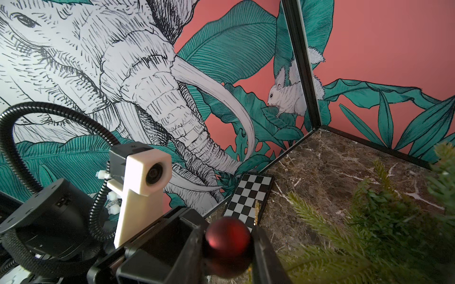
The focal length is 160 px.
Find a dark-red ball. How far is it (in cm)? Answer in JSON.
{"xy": [228, 236], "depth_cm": 8.3}
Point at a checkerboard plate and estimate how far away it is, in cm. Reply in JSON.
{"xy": [255, 184], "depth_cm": 62.5}
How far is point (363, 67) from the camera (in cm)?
44.5
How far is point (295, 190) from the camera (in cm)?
54.8
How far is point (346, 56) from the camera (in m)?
0.470
